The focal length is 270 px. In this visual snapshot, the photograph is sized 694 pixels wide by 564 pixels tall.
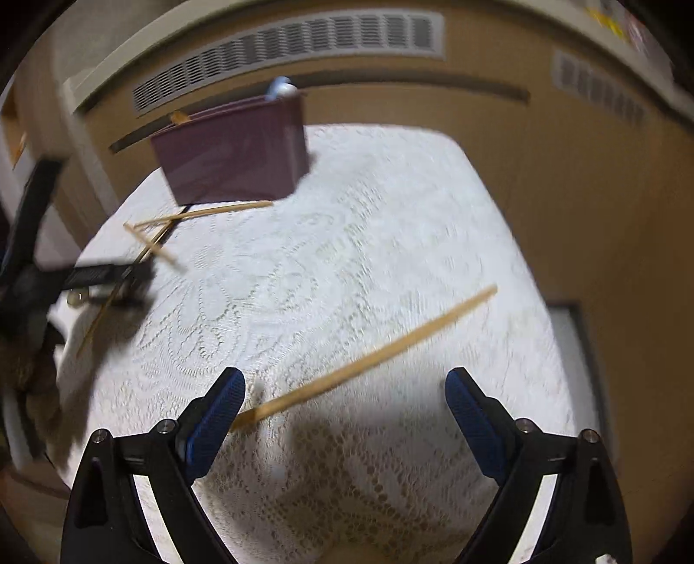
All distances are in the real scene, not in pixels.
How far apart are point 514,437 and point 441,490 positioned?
0.06 meters

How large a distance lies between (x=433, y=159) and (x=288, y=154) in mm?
184

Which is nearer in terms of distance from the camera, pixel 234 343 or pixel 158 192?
pixel 234 343

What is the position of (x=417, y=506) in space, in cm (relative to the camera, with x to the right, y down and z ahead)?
(3.3, 9.8, 9.1)

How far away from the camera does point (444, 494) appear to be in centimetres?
9.3

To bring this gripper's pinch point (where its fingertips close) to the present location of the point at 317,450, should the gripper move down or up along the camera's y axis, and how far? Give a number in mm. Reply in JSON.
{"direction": "down", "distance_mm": 40}

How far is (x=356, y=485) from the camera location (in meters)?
0.10

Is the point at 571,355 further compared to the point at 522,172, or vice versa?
the point at 571,355

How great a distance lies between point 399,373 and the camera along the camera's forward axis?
137 mm

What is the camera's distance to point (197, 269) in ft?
0.68

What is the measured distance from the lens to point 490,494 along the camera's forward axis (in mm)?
88

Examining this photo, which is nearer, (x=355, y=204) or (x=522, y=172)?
(x=355, y=204)

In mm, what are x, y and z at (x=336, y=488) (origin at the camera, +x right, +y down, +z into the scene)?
(-4, 91, 102)

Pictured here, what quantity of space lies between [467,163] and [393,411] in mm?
318

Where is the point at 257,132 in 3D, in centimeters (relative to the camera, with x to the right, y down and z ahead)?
(-8.1, -15.0, 20.6)

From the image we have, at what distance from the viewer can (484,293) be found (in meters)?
0.17

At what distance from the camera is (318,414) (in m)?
0.13

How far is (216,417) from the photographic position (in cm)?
8.2

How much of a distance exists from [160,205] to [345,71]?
345 mm

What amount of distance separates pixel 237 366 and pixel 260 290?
59 millimetres

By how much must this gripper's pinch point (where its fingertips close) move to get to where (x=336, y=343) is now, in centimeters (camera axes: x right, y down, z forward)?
(-0.6, -0.8, 2.4)

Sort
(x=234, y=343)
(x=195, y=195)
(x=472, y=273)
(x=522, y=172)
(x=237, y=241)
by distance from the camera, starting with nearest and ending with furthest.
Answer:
(x=234, y=343)
(x=472, y=273)
(x=237, y=241)
(x=195, y=195)
(x=522, y=172)

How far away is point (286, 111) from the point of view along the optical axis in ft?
0.68

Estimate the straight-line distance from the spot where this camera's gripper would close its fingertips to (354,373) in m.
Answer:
0.01

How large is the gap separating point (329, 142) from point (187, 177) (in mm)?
210

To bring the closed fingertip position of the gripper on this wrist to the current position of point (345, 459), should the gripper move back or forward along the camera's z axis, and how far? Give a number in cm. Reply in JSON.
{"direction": "back", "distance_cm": 1.8}

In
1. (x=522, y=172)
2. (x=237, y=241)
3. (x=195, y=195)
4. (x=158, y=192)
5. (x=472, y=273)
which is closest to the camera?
(x=472, y=273)
